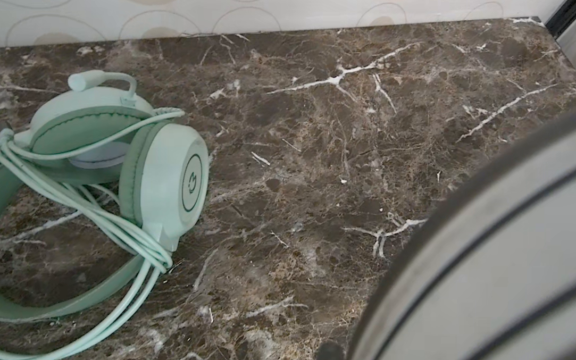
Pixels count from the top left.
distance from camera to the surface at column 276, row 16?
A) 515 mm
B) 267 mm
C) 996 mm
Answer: A
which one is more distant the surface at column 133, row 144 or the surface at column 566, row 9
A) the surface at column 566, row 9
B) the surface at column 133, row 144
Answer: A
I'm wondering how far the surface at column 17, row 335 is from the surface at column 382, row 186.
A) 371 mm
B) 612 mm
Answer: A
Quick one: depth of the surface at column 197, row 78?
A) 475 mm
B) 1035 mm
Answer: A
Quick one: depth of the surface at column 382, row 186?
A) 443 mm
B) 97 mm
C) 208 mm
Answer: A
